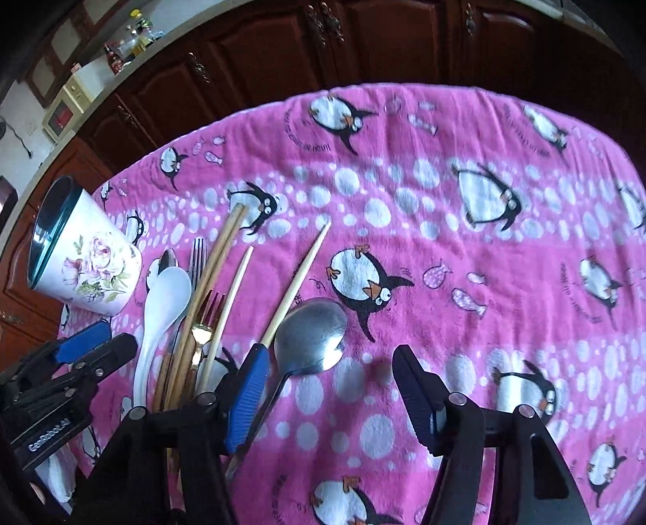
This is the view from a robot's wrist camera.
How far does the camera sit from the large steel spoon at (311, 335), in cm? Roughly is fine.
14 centimetres

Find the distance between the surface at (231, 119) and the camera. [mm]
211 millimetres

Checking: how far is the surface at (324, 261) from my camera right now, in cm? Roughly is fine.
17 centimetres

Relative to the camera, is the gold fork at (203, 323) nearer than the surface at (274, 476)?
Nope

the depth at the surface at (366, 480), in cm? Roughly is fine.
9 centimetres

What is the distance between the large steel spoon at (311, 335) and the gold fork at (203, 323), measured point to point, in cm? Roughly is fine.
8 centimetres

